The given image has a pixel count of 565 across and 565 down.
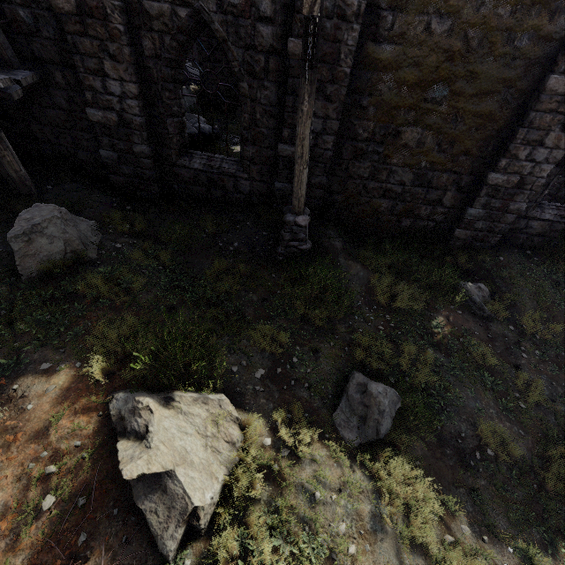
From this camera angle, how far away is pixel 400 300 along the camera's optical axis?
252 inches

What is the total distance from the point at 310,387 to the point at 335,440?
0.94m

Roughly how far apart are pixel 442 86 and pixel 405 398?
21.6 feet

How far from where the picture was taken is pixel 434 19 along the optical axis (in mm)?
5500

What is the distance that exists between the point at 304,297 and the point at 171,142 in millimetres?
5389

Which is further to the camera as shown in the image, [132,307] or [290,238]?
[290,238]

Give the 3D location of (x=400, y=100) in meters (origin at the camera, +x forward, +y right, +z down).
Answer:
(6.42, 2.68, -4.14)

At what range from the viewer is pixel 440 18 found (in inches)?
216

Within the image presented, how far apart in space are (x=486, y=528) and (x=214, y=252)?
6938mm

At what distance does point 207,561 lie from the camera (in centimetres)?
289

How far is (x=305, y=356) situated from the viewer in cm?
545

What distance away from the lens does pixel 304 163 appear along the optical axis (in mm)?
5641

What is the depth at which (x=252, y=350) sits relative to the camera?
518 centimetres

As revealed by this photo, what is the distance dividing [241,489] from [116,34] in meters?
8.44

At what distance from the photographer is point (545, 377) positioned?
6.10 metres

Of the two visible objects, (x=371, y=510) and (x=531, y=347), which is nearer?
(x=371, y=510)

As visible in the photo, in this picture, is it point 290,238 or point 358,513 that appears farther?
point 290,238

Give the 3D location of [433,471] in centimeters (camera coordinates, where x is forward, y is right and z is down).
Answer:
(439, 235, 294)

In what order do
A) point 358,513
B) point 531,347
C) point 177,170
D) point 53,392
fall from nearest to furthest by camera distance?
1. point 358,513
2. point 53,392
3. point 531,347
4. point 177,170

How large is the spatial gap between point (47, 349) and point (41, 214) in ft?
8.96

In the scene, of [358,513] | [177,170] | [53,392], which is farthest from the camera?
[177,170]

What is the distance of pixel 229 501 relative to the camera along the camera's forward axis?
3.29 metres

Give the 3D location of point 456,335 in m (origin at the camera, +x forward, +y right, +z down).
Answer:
(6.57, 4.05, 1.22)
